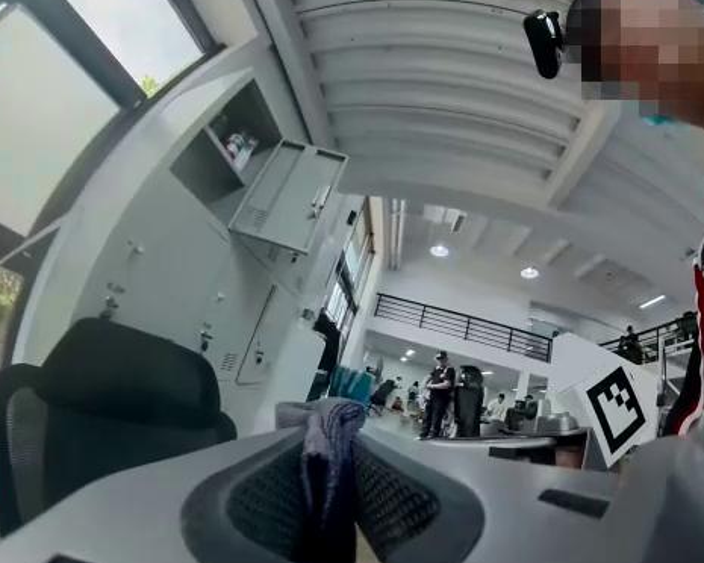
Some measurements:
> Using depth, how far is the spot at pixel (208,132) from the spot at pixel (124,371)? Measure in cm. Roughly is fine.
roughly 64 cm
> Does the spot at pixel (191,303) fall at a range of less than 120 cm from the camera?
yes
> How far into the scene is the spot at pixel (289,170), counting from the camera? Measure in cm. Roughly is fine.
roughly 77 cm
